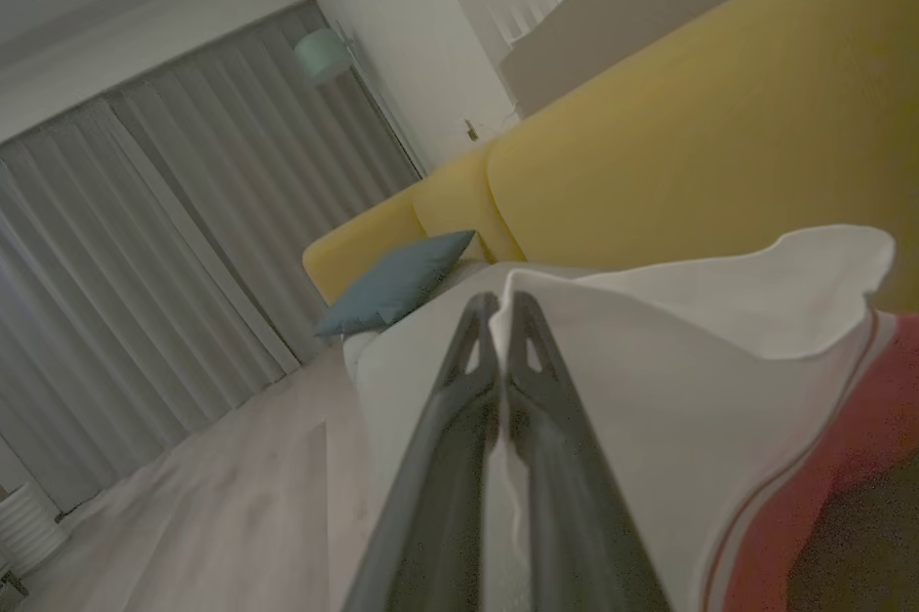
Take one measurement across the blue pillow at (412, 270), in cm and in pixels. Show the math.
Real size ≈ 49.0 cm
Endpoints: (344, 334), (454, 232)
Apparent size = √((454 − 344)² + (334 − 232)²) = 150 px
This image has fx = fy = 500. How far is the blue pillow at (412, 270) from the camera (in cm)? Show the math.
Depth = focal length × real size ÷ apparent size = 500 × 49.0 ÷ 150 = 163.3 cm
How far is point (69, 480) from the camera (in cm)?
298.2
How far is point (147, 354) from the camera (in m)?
3.101
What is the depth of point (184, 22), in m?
3.057
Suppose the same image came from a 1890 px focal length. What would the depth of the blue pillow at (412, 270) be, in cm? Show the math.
Depth = focal length × real size ÷ apparent size = 1890 × 49.0 ÷ 150 = 617.4 cm
